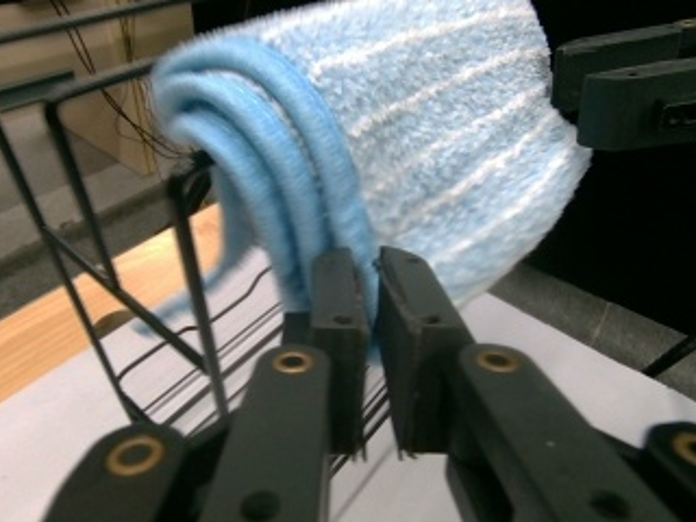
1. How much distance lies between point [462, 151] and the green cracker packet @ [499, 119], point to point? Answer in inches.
Green cracker packet not found.
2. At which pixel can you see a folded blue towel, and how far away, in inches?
[420, 142], 5.5 inches
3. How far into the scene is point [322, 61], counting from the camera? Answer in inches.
4.9
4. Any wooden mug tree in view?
No.
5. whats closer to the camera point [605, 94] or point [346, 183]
point [346, 183]
